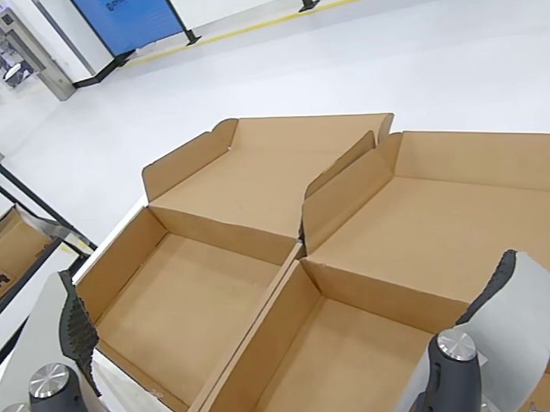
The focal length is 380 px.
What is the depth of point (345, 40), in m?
2.407
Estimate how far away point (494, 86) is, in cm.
152.0
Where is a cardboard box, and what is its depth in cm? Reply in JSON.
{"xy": [180, 286], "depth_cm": 54.4}
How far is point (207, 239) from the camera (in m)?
0.572
